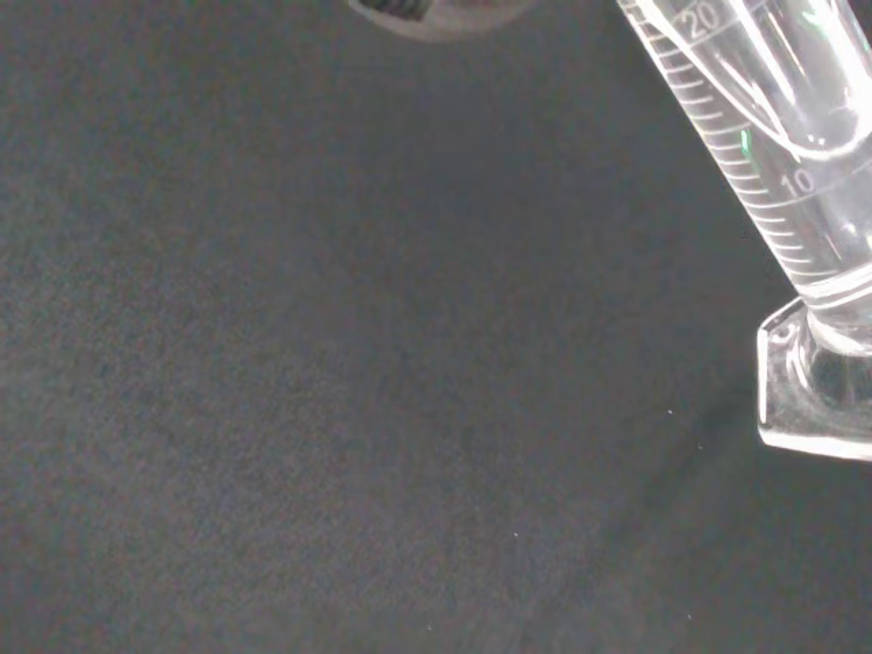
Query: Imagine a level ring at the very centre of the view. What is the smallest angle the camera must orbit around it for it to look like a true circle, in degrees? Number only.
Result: 10
